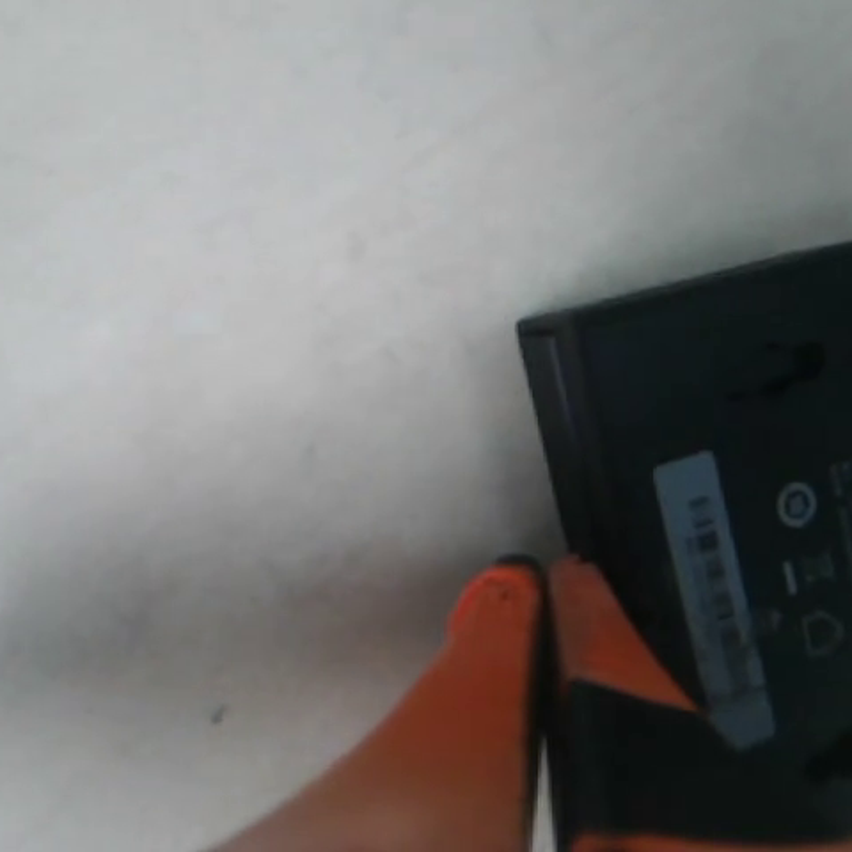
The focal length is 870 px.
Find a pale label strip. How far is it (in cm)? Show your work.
Pixel: (712, 588)
Opposite edges: (681, 458), (748, 747)
Apparent size = √((748 - 681)² + (747 - 458)²) = 297 px
True size ≈ 3.8 cm
Depth = focal length × true size / apparent size = 870 × 3.8 / 297 = 11.1 cm
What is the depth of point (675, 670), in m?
0.11
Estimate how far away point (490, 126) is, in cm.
12.7
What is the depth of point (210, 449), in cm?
11.6
